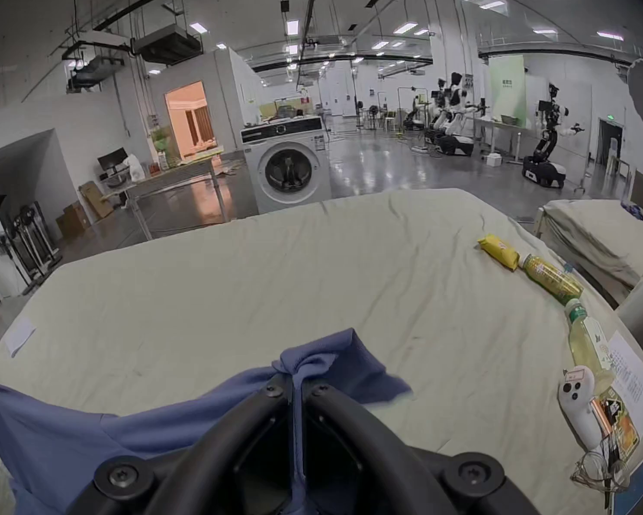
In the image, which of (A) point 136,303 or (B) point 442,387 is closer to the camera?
(B) point 442,387

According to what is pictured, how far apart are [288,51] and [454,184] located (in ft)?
21.701

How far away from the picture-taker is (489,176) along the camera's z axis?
288.2 centimetres

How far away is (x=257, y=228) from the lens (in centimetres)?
75.0

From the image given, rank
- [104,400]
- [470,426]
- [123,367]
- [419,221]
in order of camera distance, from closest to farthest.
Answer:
[470,426] → [104,400] → [123,367] → [419,221]

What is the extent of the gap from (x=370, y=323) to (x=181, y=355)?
0.338m

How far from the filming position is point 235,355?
0.366 meters

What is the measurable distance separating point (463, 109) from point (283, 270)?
4.733 m

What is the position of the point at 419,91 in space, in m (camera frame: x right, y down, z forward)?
(3.174, -5.204, 6.244)

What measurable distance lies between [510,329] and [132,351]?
0.717m

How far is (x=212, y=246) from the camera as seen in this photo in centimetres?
69.7

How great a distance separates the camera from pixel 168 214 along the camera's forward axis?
3143mm

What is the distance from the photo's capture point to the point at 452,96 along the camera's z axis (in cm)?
344.8

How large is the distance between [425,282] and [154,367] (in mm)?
542

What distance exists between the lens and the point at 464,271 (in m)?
0.476

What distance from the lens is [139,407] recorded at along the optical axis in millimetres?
274

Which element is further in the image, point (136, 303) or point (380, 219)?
point (380, 219)

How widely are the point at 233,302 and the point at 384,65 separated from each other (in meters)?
8.432

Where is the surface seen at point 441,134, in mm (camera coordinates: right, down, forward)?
(2304, -2326, 3974)

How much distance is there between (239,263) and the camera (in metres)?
0.596

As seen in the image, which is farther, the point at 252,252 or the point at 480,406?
the point at 252,252

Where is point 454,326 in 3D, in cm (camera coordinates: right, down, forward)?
(22.6, 11.2, 36.5)

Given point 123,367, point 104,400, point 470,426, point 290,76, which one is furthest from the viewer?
point 290,76
